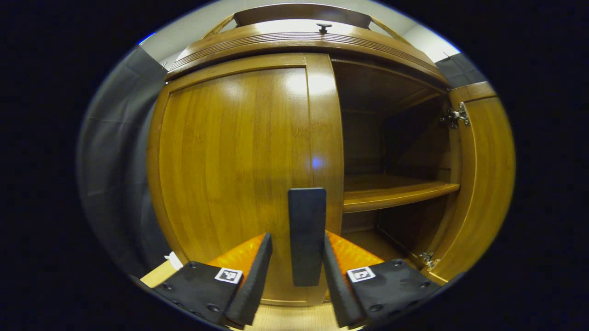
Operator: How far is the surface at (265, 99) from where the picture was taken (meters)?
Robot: 0.147 m.
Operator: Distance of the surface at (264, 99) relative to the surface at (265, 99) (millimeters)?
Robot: 2 mm.
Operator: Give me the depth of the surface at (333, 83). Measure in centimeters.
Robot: 14.3 cm.
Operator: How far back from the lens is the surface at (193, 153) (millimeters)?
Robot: 152 mm.
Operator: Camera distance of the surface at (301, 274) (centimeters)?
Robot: 12.3 cm.
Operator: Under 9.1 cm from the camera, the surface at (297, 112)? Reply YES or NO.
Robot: NO.
